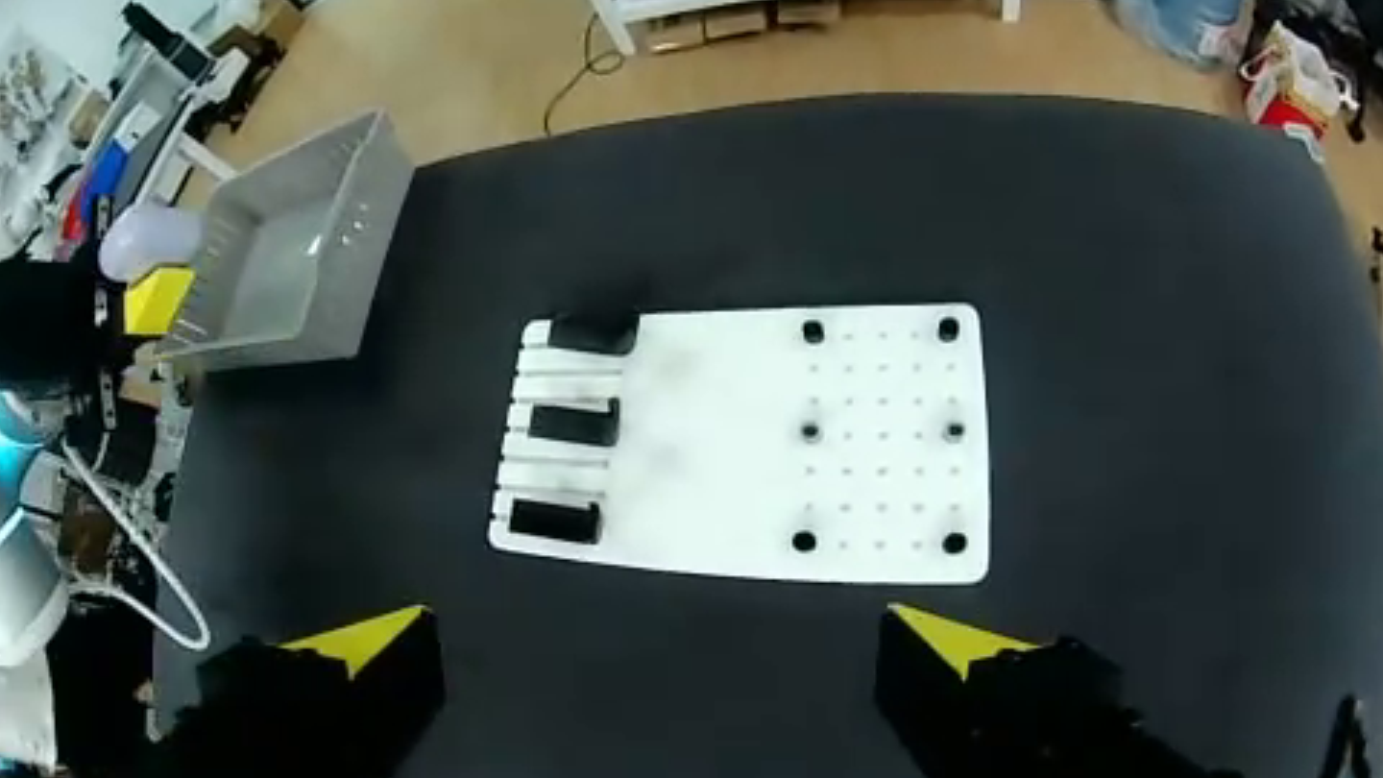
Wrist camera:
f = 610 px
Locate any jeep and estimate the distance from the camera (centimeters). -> I can't find the jeep in this picture.
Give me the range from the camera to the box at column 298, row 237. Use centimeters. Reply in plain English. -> Depth: 58.6cm.
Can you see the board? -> yes
